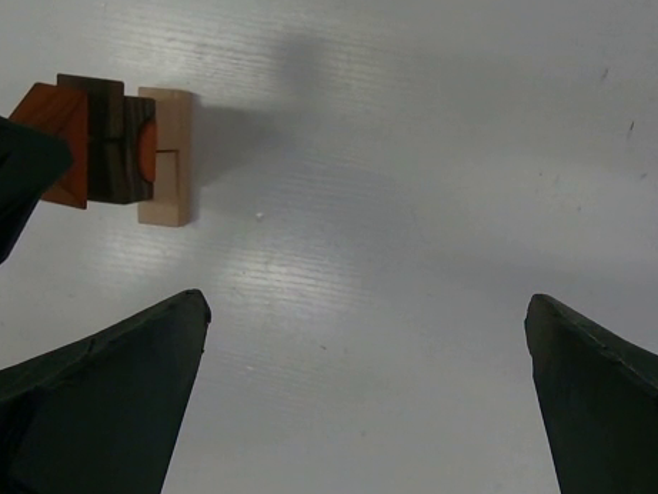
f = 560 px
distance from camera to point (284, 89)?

14.3 inches

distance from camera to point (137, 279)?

16.3 inches

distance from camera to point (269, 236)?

15.2 inches

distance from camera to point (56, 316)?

17.1 inches

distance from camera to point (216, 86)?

14.7 inches

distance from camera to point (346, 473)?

16.0 inches

